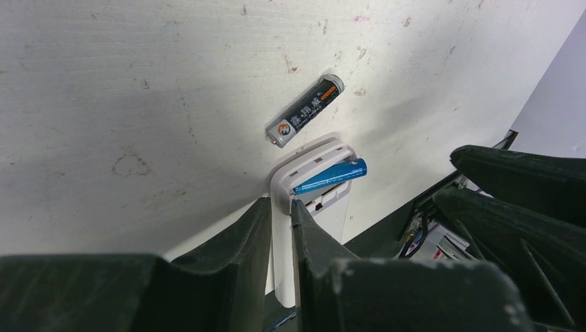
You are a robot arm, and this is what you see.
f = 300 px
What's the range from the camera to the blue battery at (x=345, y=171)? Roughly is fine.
The blue battery at (x=345, y=171) sits about 16 cm away.
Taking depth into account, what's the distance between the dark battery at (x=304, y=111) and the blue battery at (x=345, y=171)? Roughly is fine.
It comes to 4 cm.
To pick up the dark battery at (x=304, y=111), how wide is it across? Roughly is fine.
Something like 1 cm.
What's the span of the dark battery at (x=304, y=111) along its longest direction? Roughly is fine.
Best guess, 4 cm.
